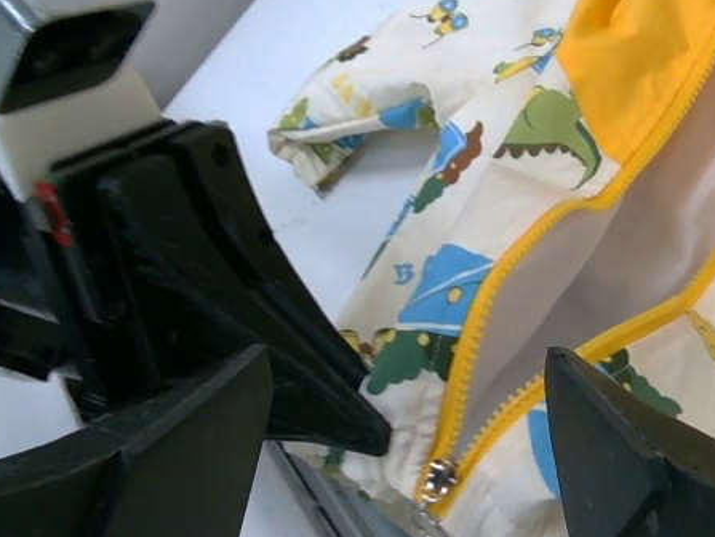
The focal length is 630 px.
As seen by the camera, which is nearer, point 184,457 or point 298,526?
point 184,457

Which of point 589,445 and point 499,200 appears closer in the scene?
point 589,445

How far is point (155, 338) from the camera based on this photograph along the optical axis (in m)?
0.21

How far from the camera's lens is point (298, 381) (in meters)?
0.21

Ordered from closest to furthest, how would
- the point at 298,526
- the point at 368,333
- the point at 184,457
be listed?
the point at 184,457, the point at 368,333, the point at 298,526

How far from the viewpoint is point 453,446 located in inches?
8.02

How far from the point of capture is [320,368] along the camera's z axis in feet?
0.69

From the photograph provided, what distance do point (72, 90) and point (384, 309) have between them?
132mm

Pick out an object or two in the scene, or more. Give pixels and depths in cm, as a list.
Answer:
- metal slider [439,477]: 20.3 cm

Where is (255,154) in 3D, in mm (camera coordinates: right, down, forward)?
(-85, -96, 543)

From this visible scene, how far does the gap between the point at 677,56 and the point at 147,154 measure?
19.6 centimetres

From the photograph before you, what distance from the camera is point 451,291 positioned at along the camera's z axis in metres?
0.21

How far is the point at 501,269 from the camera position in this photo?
20.3cm

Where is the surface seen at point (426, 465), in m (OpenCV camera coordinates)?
(0.023, 0.066, 0.207)

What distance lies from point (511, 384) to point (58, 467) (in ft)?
0.55

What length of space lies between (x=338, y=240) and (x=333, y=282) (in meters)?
0.03

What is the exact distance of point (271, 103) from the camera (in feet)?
1.84

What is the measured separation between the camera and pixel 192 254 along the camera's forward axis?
7.97 inches
